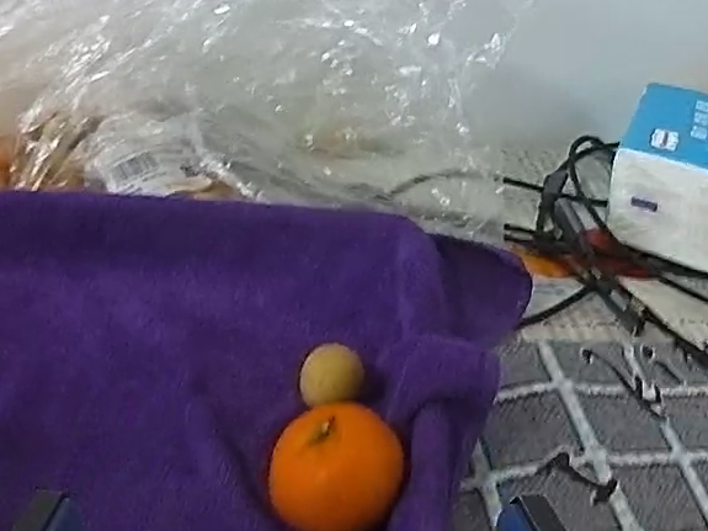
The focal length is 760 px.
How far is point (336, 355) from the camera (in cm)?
27.7
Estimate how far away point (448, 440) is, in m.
0.236
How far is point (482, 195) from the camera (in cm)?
38.7
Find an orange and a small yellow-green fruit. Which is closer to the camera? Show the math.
Orange: pixel (337, 458), depth ≈ 22.1 cm
Small yellow-green fruit: pixel (331, 375), depth ≈ 27.2 cm
Comparison: 22.1 < 27.2
Closer: orange
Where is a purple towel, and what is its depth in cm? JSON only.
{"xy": [112, 352], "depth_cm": 30.5}
